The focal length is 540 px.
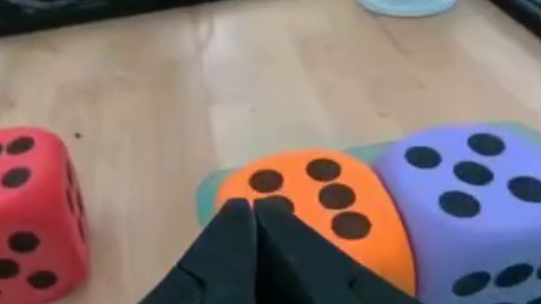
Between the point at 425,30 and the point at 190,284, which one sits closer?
the point at 190,284

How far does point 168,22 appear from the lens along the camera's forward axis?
0.573 meters

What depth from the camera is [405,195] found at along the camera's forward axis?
0.249m

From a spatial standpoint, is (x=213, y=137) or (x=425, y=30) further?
(x=425, y=30)

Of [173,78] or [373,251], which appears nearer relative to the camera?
[373,251]

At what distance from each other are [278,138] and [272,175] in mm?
159

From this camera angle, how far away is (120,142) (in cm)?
42.3

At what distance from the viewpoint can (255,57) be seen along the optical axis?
50.8cm

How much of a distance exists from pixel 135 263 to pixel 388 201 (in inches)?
6.43

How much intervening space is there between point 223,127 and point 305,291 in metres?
0.365

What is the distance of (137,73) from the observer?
0.501 metres

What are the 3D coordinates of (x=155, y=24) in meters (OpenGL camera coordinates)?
(-0.125, 0.139, -0.571)

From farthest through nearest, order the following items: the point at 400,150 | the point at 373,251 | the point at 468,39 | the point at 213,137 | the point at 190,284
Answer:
the point at 468,39
the point at 213,137
the point at 400,150
the point at 373,251
the point at 190,284

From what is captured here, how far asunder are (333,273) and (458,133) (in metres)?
0.222

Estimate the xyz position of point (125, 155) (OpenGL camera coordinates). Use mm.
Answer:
(-112, -3, -409)

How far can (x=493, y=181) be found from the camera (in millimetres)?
254

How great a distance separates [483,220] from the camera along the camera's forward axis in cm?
23.7

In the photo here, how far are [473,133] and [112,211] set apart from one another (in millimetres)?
229

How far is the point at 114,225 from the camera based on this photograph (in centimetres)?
35.5

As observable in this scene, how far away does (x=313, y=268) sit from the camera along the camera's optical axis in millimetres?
77

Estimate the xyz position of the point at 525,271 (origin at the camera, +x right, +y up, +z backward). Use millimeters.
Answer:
(106, -50, -247)

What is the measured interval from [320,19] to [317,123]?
17.1cm

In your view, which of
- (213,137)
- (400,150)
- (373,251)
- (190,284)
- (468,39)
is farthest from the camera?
(468,39)
